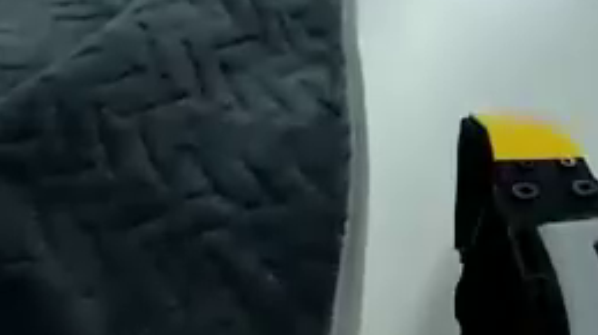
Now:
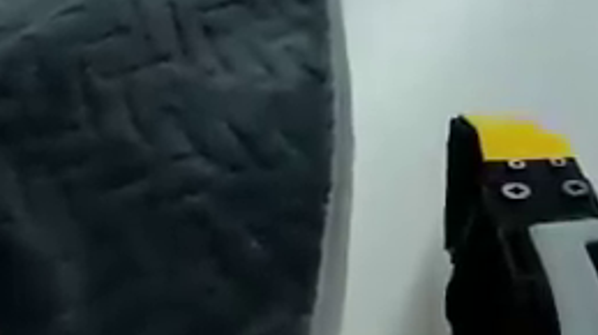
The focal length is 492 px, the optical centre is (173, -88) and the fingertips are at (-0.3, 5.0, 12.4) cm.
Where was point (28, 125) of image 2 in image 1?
[46, 164]
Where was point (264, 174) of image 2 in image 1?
[280, 209]
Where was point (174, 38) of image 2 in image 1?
[191, 75]
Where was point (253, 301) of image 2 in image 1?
[269, 334]
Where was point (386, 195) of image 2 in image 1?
[400, 220]
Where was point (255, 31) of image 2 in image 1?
[269, 67]
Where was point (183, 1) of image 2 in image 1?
[198, 39]
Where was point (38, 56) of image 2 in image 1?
[56, 98]
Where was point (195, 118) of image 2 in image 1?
[211, 156]
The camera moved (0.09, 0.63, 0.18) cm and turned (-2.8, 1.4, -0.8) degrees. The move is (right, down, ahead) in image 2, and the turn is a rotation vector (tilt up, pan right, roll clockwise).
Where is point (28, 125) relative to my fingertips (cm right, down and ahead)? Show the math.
Same point in image 1: (46, 164)
Lens distortion: too large to triangulate
Estimated depth ≈ 14.4 cm
Right of the camera ≈ -4.7 cm
Down from the camera ≈ 6.9 cm
From the fingertips = (right, down, depth) - fingertips = (-4.7, 6.9, 14.4) - (-0.3, 5.0, 12.4) = (-4.4, 1.9, 2.0) cm
Between the fingers? no
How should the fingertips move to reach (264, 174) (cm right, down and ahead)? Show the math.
Same point in image 1: (280, 209)
Lens distortion: too large to triangulate
Estimated depth ≈ 14.0 cm
Right of the camera ≈ 2.9 cm
Down from the camera ≈ 8.4 cm
From the fingertips = (right, down, depth) - fingertips = (2.9, 8.4, 14.0) - (-0.3, 5.0, 12.4) = (3.2, 3.4, 1.6) cm
Between the fingers? no
